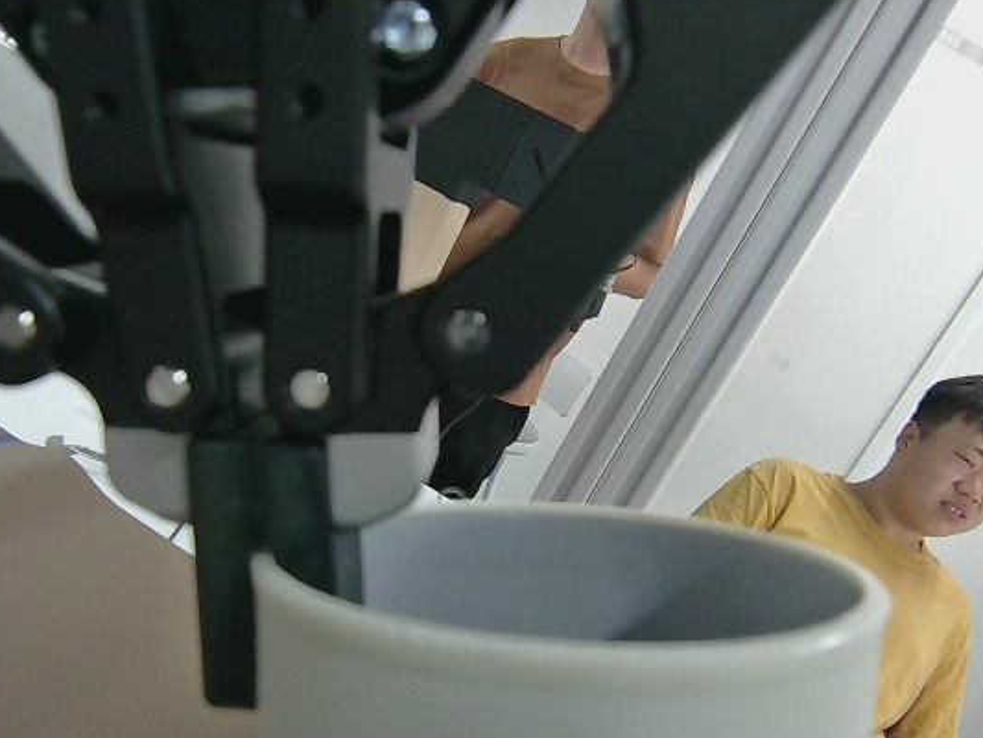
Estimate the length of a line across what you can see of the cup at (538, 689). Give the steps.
Real span ≈ 7.4 cm
Endpoints: (259, 689), (875, 689)
Apparent span = 875 - 259 = 616 px
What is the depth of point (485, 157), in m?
1.123
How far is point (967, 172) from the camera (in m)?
2.109
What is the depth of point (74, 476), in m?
0.638
